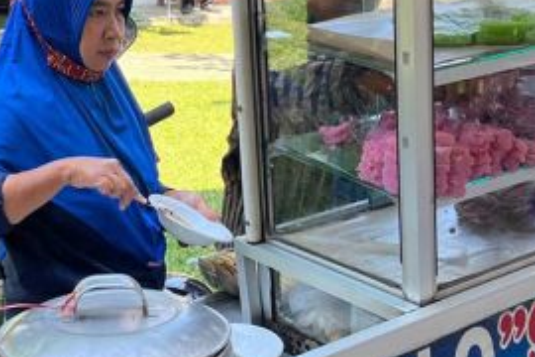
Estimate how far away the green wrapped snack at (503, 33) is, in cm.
233.0
